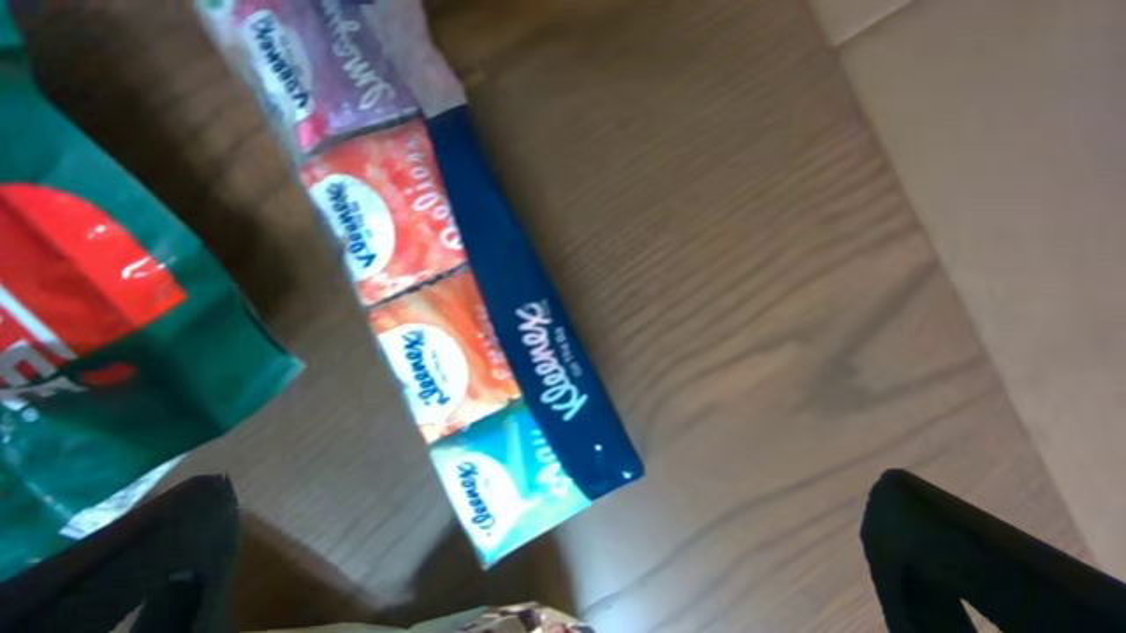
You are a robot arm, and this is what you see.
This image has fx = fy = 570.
teleop here, will the white label at (354, 208) fit between the pads at 3 centimetres open? (yes/no)
yes
distance the white label at (354, 208) and the green bag at (143, 361)
9.7 centimetres
Sanity check: how long is the white label at (354, 208) really?
3.4 centimetres
Estimate how far from the lens the white label at (354, 208) is.
18.9 centimetres
How far back from the lens is the green bag?
20.2 centimetres
